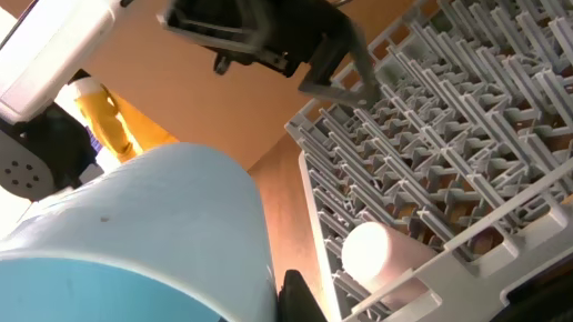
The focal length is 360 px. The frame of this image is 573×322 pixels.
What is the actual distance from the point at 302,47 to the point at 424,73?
0.309 meters

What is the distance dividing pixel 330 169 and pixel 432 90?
21.6 cm

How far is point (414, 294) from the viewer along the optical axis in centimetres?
32.1

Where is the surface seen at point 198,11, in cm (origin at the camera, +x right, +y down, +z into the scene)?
(-5.3, -9.0, 21.4)

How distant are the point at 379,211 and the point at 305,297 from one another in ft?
1.426

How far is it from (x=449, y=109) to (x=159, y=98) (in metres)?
0.622

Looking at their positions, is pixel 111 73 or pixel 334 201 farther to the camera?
pixel 111 73

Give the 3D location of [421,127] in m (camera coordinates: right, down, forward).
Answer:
(0.193, -0.049, 0.523)

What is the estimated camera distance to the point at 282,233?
0.680 meters

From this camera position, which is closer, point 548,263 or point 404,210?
point 548,263

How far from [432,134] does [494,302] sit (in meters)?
0.237

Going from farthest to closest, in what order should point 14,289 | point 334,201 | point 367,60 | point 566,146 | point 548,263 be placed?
point 334,201, point 566,146, point 548,263, point 367,60, point 14,289

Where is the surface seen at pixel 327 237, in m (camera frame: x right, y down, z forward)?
(0.058, 0.109, 0.522)

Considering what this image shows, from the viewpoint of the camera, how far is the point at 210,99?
2.769ft

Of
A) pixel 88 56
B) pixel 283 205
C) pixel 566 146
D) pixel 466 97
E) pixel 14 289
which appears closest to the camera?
pixel 14 289

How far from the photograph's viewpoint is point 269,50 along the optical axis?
268 mm

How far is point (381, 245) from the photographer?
331 millimetres

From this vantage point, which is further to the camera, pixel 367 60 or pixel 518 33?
pixel 518 33

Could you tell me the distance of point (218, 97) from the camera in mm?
842

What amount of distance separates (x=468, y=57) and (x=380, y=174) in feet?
0.684

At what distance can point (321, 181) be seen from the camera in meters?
0.562

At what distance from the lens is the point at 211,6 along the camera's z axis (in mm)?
213

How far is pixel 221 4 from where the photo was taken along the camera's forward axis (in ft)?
0.700
